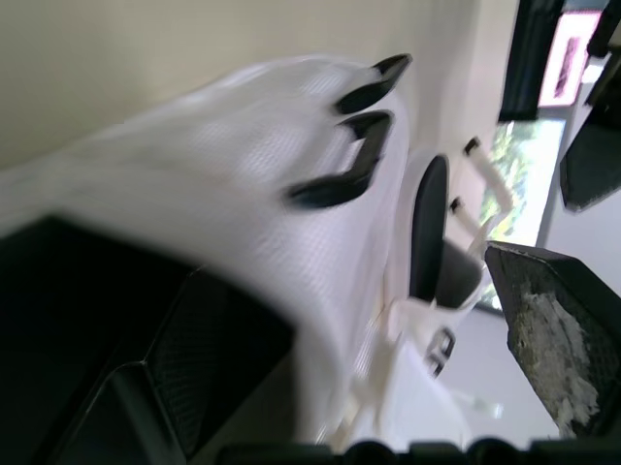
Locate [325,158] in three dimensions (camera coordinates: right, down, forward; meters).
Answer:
(0.002, -0.014, 0.071)

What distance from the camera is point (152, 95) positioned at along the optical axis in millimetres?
89

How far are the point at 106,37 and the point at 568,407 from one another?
11.6cm

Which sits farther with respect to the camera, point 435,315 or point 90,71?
point 435,315

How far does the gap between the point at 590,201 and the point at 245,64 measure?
0.502 ft

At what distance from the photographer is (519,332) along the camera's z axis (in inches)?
3.29

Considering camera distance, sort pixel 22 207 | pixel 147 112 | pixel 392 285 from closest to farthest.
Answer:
1. pixel 22 207
2. pixel 147 112
3. pixel 392 285

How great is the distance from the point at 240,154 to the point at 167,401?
4.3 centimetres

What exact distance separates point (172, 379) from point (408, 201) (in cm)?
19.5

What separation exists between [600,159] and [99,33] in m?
0.194

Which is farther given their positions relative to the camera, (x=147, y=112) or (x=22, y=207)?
(x=147, y=112)

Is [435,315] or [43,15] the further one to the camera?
[435,315]

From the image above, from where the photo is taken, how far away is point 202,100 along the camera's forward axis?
90 millimetres

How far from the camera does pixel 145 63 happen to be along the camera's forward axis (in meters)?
0.086

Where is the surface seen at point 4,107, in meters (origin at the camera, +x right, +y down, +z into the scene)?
(-0.055, -0.023, 0.066)

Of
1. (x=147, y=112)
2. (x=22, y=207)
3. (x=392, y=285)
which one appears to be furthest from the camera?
(x=392, y=285)

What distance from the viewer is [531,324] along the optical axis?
0.079 meters

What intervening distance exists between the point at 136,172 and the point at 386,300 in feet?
0.683

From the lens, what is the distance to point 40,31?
0.223 ft

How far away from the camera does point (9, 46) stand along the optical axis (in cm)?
6.5

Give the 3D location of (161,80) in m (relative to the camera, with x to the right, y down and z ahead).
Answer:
(-0.036, -0.037, 0.090)

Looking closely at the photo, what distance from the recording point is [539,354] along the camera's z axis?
3.00 inches

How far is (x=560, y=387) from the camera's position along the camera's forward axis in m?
0.070
